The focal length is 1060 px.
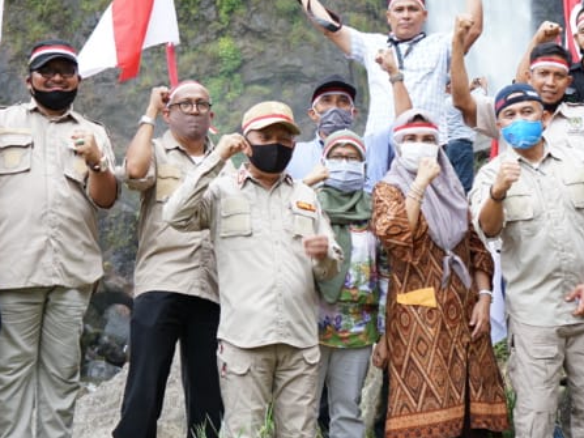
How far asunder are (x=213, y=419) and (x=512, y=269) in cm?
153

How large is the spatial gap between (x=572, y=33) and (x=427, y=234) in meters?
2.08

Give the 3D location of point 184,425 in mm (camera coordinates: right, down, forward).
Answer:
(-628, 1194, 6272)

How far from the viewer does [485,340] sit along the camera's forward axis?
16.7 feet

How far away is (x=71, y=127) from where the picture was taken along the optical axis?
5.03 m

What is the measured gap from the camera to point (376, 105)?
18.2 feet

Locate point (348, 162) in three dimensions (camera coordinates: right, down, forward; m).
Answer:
(0.26, -0.26, 4.91)

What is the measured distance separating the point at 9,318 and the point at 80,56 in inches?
57.2

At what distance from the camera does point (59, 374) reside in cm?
483

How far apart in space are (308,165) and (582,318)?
5.83ft

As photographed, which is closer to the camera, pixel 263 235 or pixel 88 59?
pixel 263 235

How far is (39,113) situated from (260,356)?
5.32 ft

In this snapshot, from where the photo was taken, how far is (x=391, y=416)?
15.9 ft

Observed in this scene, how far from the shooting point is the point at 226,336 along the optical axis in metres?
4.56

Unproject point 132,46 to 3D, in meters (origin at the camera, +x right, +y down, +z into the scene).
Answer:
(-0.88, -0.95, 5.71)

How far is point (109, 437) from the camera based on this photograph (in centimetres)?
656

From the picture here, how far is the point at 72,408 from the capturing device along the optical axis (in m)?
4.88

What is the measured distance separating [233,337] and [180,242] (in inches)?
23.6

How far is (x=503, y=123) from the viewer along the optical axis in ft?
16.2
